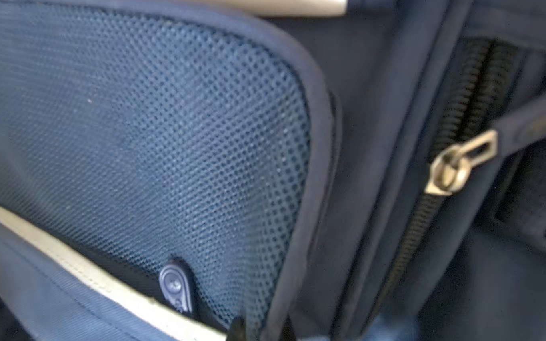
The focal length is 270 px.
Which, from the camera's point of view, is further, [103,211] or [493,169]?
[103,211]

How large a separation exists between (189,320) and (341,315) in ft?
0.211

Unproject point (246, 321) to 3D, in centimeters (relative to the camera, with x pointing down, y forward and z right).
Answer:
(4.8, 8.9, -0.9)

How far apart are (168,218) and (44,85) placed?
0.213 ft

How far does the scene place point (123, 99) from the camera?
0.085 m

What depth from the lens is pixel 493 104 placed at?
76 mm

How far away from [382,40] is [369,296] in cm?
8.9

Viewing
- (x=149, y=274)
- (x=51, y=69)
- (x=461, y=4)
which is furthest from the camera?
(x=149, y=274)

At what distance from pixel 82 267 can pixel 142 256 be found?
1.38 inches

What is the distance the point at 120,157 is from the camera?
95mm

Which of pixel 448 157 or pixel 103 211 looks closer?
pixel 448 157

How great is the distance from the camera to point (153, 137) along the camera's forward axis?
0.284 feet

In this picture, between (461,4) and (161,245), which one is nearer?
(461,4)

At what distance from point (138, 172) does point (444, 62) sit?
10.0 centimetres

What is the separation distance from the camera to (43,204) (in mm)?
119

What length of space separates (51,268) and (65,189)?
0.150ft

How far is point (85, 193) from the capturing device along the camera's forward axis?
0.108 metres

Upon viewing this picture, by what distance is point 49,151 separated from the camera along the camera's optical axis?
0.107 m

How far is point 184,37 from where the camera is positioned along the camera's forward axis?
0.070 metres

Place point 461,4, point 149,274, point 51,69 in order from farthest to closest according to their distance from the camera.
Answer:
point 149,274 → point 51,69 → point 461,4

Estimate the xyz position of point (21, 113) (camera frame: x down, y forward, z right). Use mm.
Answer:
(-22, 105, -104)

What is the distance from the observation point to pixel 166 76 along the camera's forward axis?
7.6cm

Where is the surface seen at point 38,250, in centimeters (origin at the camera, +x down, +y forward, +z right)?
(3.8, 12.7, -11.9)
